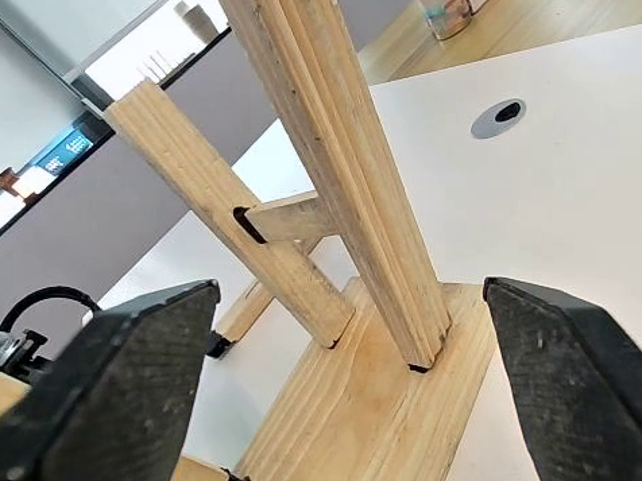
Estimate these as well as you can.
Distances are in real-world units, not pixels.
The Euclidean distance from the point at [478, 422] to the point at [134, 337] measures 8 inches.
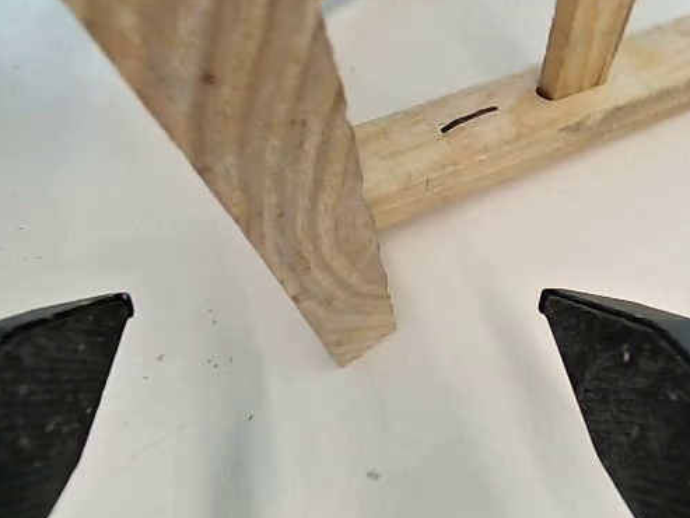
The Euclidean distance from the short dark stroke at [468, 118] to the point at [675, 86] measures 3 inches.
